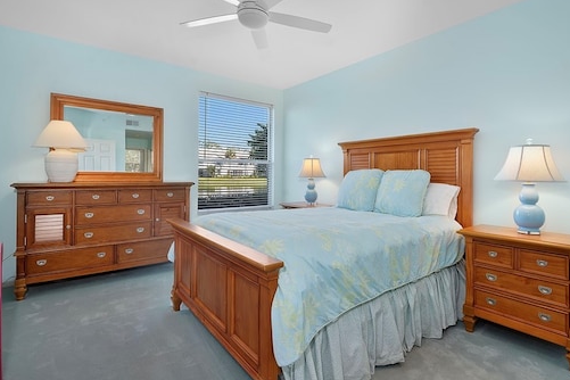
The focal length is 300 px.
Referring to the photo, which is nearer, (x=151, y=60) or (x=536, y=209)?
(x=536, y=209)

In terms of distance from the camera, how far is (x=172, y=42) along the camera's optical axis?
3442mm

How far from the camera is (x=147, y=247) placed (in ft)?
11.8

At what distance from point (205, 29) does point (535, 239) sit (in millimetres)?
3331

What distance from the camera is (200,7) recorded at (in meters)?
2.66

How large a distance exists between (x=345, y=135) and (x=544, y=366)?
119 inches

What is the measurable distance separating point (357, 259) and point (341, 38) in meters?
2.48

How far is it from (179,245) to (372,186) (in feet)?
6.29

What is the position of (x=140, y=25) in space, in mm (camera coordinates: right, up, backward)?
(-1418, 1630, -3061)

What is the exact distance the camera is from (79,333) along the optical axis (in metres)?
2.32

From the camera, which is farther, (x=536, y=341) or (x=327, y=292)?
(x=536, y=341)

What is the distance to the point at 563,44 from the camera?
2157 mm

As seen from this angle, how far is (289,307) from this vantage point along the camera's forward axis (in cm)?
138

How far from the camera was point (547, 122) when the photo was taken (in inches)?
88.2

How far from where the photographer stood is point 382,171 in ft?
10.7

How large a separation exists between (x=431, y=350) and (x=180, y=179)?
3.57 meters

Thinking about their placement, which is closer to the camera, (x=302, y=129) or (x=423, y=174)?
(x=423, y=174)

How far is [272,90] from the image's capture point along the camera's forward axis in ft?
16.8

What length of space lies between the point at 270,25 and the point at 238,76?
1703 millimetres

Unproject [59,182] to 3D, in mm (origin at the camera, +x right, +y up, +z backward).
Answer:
(-2293, 79, -3243)

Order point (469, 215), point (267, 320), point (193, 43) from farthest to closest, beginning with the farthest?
point (193, 43) → point (469, 215) → point (267, 320)

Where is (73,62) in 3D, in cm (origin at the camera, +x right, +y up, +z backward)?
(-237, 144, -353)

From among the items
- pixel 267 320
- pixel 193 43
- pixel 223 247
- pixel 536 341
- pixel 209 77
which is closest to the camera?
pixel 267 320
